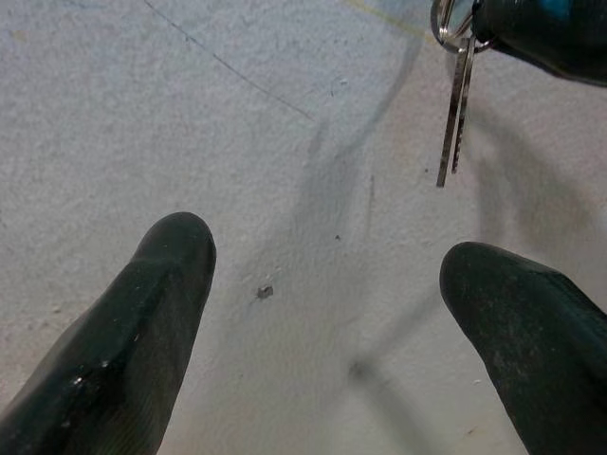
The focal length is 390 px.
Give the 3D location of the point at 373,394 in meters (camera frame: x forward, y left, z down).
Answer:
(0.246, -0.044, 0.110)

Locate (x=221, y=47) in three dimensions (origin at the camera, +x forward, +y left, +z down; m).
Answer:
(0.132, 0.028, -0.060)

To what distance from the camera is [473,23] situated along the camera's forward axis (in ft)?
0.48

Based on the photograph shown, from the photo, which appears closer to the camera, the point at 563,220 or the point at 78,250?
the point at 78,250

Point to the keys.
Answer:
[454, 113]

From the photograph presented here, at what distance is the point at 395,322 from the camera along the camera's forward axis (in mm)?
221

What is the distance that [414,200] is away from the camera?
0.18 m

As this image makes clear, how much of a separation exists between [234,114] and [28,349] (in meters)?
0.13

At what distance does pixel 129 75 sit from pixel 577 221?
239mm

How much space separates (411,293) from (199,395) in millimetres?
126

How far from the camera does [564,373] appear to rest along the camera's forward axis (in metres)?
0.06

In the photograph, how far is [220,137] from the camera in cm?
14.6

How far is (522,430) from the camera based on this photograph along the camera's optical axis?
2.88 inches

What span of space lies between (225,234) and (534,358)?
0.404ft

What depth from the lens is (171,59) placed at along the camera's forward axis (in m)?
0.13

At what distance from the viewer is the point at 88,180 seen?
139mm

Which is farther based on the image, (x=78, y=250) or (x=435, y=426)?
(x=435, y=426)

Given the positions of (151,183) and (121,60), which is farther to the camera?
(151,183)
